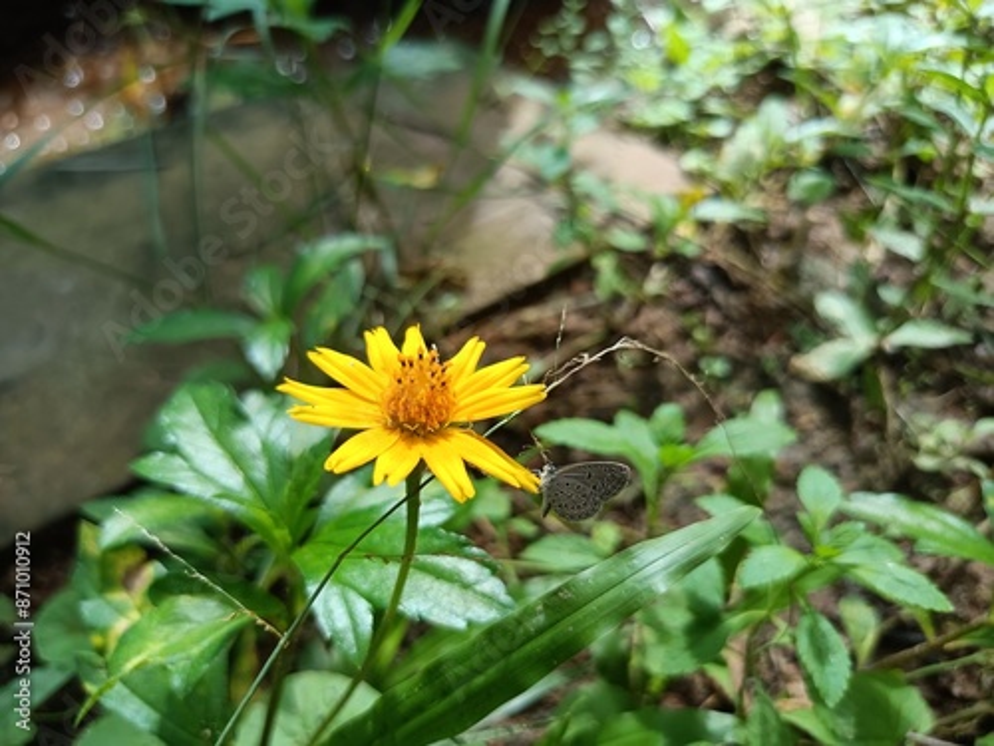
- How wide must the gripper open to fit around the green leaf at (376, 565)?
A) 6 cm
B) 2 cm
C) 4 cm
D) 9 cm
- B)
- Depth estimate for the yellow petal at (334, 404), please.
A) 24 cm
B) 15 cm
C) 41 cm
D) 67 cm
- B)
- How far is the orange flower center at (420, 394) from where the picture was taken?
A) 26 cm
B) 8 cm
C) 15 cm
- C)
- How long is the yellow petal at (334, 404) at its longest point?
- 1 cm
